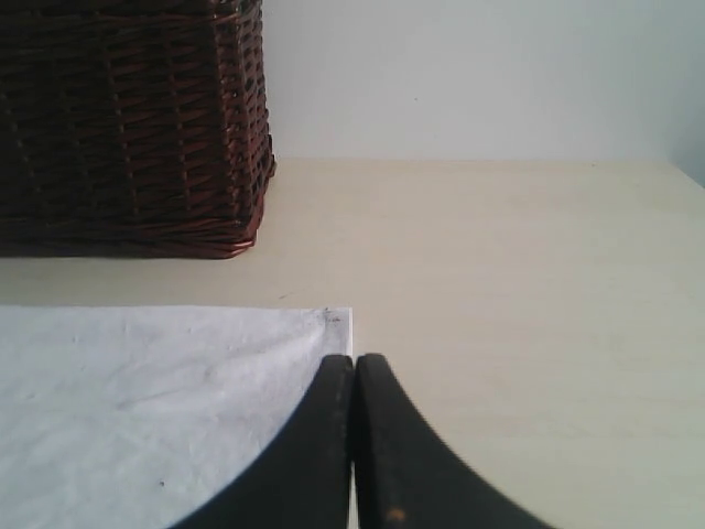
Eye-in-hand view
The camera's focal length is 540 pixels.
> Which object has the greater depth, pixel column 142, row 42 or the shirt at column 133, row 409?
1) the shirt at column 133, row 409
2) pixel column 142, row 42
2
> how far is the shirt at column 133, row 409 from the basket at column 122, row 122 in real life
1) 22.8 centimeters
2) 33.5 centimeters
3) 49.2 centimeters
4) 72.3 centimeters
1
> distance from camera to pixel column 91, row 259?
1) 26.9 centimeters
2) 49.8 centimeters
2
